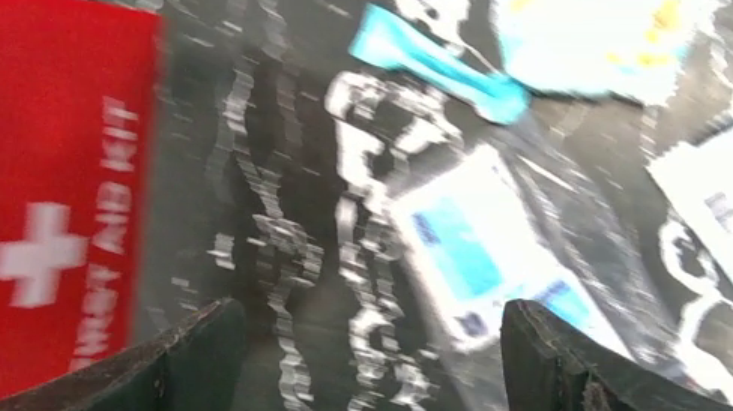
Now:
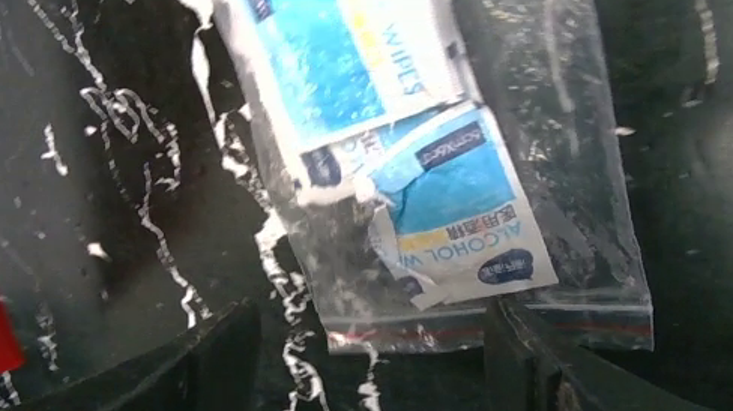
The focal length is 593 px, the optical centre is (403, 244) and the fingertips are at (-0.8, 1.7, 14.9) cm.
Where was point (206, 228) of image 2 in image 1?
[317, 313]
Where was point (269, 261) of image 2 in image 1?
[358, 340]
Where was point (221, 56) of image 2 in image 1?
[359, 210]
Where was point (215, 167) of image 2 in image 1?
[332, 272]
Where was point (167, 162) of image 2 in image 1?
[300, 266]
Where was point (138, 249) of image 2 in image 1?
[265, 324]
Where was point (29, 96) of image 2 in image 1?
[213, 213]
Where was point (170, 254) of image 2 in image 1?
[290, 329]
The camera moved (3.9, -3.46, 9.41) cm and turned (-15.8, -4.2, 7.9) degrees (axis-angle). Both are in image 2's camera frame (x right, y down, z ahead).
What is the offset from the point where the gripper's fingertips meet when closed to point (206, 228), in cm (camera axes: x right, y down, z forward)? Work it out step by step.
Same point in image 1: (317, 313)
Lens distortion: small
Without the rotation = (317, 313) rotated by (15.8, 4.2, -7.9) degrees = (360, 157)
Shift in x = 360 - 206 = 154 px
Pixels from centre = 360 - 403 = -43 px
Depth = (focal length * move right - pixels from centre * move ahead) / shift = (593 * 3.9 - (-43) * 9.41) / 154 = (2312.7 - (-404.63)) / 154 = 2717.33 / 154 = 17.6 cm
Right of the camera = (x - centre x) * depth / focal length = (206 - 403) * 17.6 / 593 = -5.8 cm
Down from the camera = (y - centre y) * depth / focal length = (228 - 244) * 17.6 / 593 = -0.5 cm
Offset = (right, down, depth) - fingertips = (-5.8, -0.5, 17.6) - (-0.8, 1.7, 14.9) = (-5.0, -2.2, 2.7) cm
Between the fingers? no
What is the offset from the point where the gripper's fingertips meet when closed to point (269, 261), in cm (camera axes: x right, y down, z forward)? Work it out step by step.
Same point in image 1: (358, 340)
Lens distortion: small
Without the rotation = (358, 340) rotated by (15.8, 4.2, -7.9) degrees = (404, 178)
Shift in x = 404 - 269 = 135 px
Pixels from centre = 404 - 403 = 1 px
Depth = (focal length * move right - pixels from centre * move ahead) / shift = (593 * 3.9 - 1 * 9.41) / 135 = (2312.7 - 9.41) / 135 = 2303.29 / 135 = 17.1 cm
Right of the camera = (x - centre x) * depth / focal length = (269 - 403) * 17.1 / 593 = -3.9 cm
Down from the camera = (y - centre y) * depth / focal length = (261 - 244) * 17.1 / 593 = 0.5 cm
Offset = (right, down, depth) - fingertips = (-3.9, 0.5, 17.1) - (-0.8, 1.7, 14.9) = (-3.1, -1.2, 2.2) cm
Between the fingers? no
